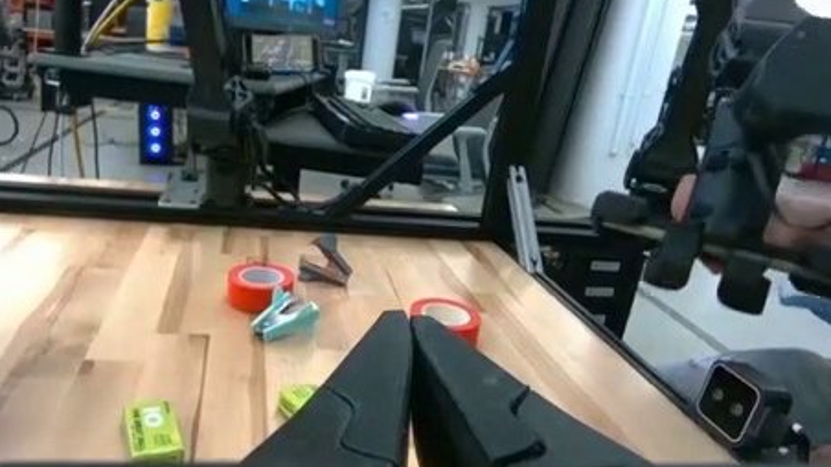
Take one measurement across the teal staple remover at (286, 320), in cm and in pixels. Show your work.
Real size ≈ 4.4 cm
Opposite edges: (265, 310), (309, 332)
Size in the image = sqrt((309 - 265)^2 + (332 - 310)^2) = 49 px
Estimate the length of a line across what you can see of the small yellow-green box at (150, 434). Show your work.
Real size ≈ 3.1 cm
Opposite edges: (126, 439), (179, 429)
Size in the image = sqrt((179 - 126)^2 + (439 - 429)^2) = 54 px
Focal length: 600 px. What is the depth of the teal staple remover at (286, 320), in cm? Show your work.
Depth = focal length * real size / size in the image = 600 * 4.4 / 49 = 53.9 cm
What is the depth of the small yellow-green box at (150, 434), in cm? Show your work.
Depth = focal length * real size / size in the image = 600 * 3.1 / 54 = 34.4 cm
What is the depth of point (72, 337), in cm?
46.5
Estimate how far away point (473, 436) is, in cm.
6.6
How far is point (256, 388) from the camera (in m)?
0.435
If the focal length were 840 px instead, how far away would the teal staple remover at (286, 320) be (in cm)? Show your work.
Depth = focal length * real size / size in the image = 840 * 4.4 / 49 = 75.4 cm
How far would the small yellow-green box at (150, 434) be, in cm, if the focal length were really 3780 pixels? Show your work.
Depth = focal length * real size / size in the image = 3780 * 3.1 / 54 = 217.0 cm
